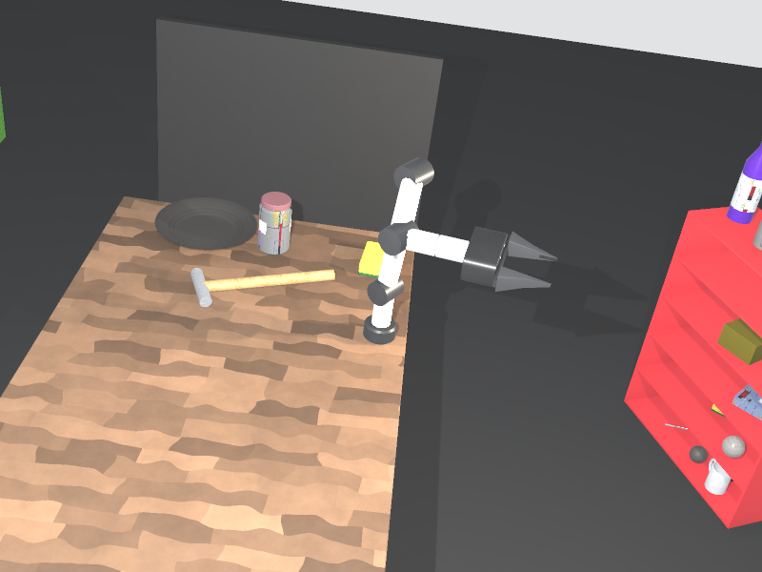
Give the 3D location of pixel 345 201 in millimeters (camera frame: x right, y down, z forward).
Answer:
(-101, -238, 2738)

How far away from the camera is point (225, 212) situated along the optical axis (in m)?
2.351

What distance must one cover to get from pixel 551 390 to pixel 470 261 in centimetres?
186.3

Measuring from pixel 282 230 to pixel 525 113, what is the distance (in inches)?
136.28

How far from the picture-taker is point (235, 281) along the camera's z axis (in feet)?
6.866

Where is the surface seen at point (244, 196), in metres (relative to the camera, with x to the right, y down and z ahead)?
(-0.388, -0.253, 2.754)

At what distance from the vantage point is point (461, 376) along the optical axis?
3431 millimetres

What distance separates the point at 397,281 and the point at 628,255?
2.542 m

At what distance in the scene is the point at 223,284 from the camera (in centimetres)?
208.3

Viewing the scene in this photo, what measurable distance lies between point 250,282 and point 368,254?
29.2cm

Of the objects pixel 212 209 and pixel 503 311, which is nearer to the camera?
pixel 212 209

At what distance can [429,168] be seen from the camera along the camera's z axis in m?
1.796

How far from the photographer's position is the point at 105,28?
5.719 metres

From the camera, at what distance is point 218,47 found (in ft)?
8.243

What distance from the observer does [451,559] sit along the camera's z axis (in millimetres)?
2749

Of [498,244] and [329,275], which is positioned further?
[329,275]

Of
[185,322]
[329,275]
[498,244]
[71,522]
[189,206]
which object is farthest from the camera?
[189,206]
